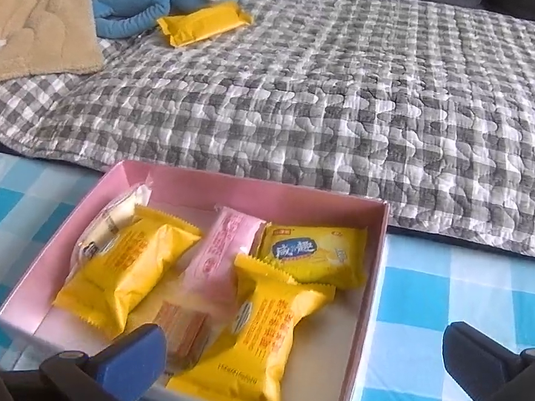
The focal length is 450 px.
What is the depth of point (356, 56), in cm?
51.5
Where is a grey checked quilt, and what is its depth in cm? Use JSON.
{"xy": [528, 137], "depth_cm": 38.6}
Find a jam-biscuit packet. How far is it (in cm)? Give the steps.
Position in the image: (326, 255)
Edge pixels: (259, 252), (363, 259)
Span in pixels = √((363 − 259)² + (259 − 252)²) = 104 px
True span ≈ 7.9 cm
Distance from the camera = focal length × true span ÷ span in pixels = 450 × 7.9 ÷ 104 = 34.2 cm
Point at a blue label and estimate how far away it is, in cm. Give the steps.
Position in the image: (295, 246)
Edge pixels: (273, 253), (315, 243)
Span in pixels = √((315 − 273)² + (253 − 243)²) = 43 px
True span ≈ 3.3 cm
Distance from the camera = focal length × true span ÷ span in pixels = 450 × 3.3 ÷ 43 = 34.5 cm
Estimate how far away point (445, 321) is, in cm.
32.7
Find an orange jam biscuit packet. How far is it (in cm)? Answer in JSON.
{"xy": [127, 269], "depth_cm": 30.7}
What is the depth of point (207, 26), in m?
0.581
